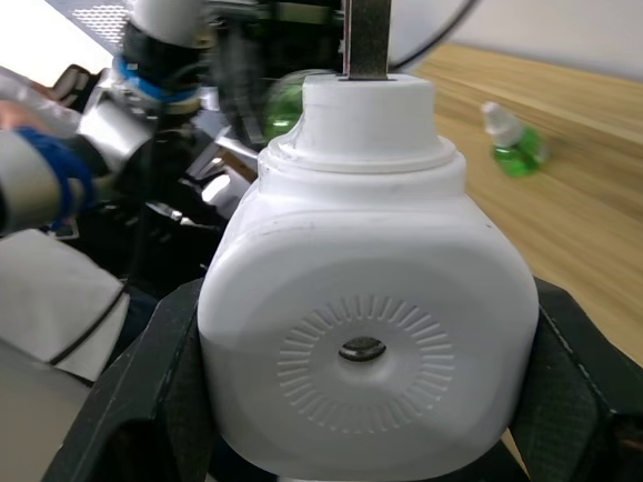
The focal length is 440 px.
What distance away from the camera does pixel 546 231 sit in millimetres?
359

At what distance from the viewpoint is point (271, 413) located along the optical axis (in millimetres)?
77

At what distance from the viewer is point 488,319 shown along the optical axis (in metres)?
0.069

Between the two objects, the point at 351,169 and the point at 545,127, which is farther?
the point at 545,127

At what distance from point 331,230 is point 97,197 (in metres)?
0.311

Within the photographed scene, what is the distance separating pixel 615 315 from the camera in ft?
0.954

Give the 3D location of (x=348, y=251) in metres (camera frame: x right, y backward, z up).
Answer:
(0.004, -0.064, -0.002)

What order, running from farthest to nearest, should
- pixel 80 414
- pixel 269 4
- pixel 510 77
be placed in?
pixel 510 77 > pixel 269 4 > pixel 80 414

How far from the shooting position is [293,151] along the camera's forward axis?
7.2 centimetres

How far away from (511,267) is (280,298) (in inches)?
1.42

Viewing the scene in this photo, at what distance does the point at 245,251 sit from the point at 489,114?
0.350 metres

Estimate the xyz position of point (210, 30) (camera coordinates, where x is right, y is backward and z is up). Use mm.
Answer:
(-43, -166, 82)

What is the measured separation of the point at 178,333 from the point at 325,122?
0.138ft

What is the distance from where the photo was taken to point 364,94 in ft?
0.210

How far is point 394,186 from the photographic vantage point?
0.066 meters

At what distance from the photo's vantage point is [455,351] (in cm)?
7.3

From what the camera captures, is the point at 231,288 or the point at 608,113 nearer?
the point at 231,288

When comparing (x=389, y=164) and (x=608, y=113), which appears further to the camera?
(x=608, y=113)

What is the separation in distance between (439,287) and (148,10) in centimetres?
26.9

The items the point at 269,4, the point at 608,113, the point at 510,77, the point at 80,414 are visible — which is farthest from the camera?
the point at 510,77

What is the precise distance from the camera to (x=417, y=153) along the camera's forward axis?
0.224 ft

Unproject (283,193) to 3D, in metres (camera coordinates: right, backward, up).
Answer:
(-0.006, -0.071, 0.008)
